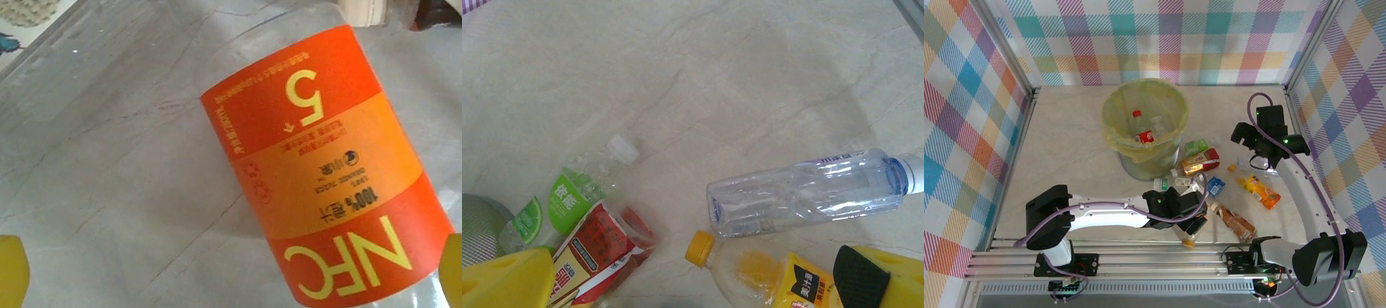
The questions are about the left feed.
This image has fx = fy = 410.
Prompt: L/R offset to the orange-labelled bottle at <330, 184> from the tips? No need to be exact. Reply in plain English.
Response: That's 3cm to the right.

